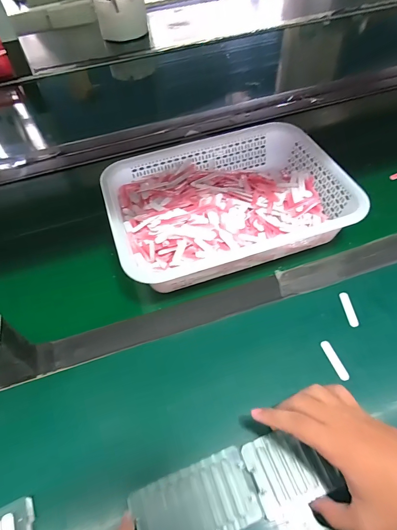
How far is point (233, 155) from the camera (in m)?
0.500
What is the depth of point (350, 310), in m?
0.452
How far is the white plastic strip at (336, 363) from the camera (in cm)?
41.3
